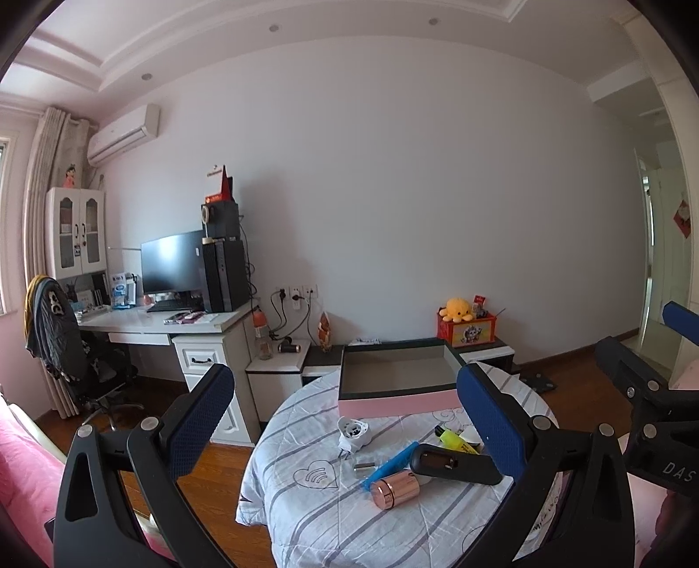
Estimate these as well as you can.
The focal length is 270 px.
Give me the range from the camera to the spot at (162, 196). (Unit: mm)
1571
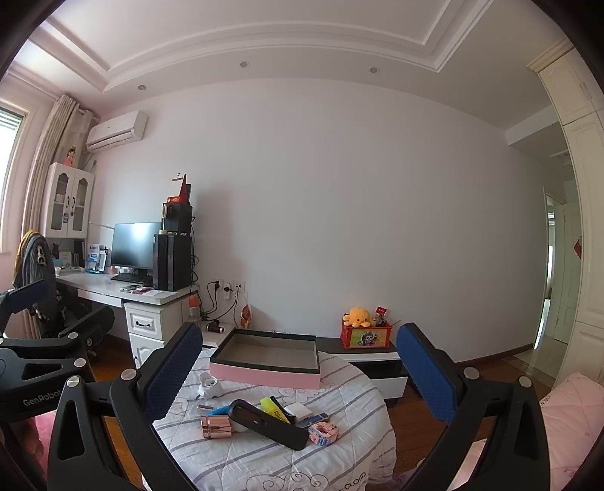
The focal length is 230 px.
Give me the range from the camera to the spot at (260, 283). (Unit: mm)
1691
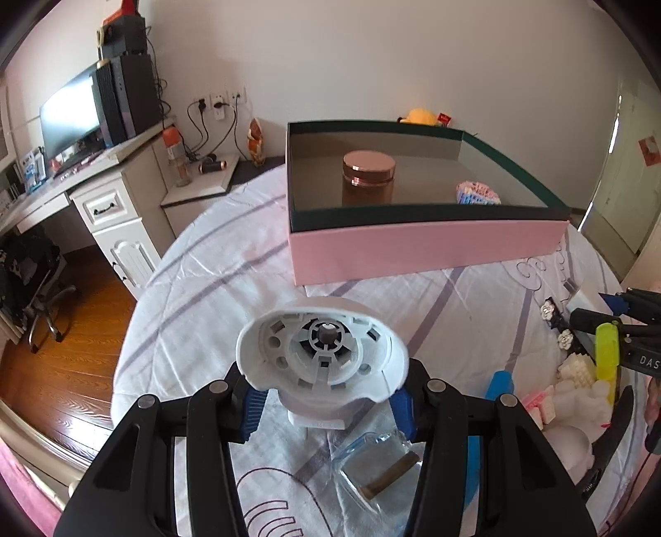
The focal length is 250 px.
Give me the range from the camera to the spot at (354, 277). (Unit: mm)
180
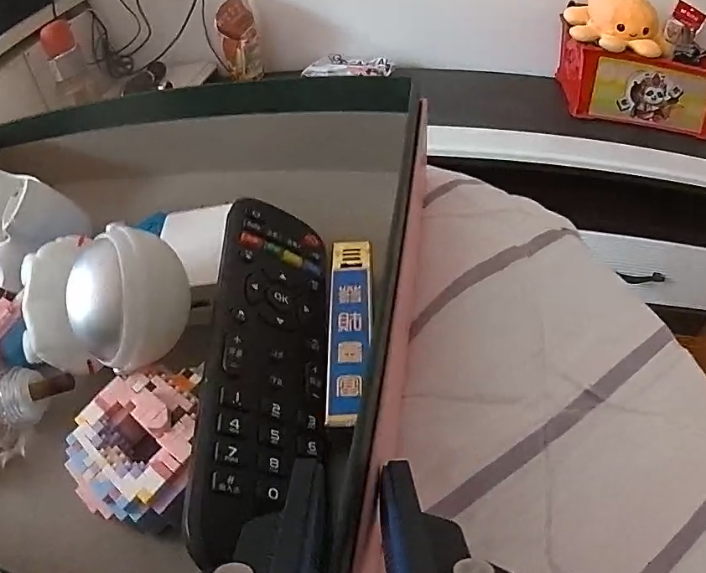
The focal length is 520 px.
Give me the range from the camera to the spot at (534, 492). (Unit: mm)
146
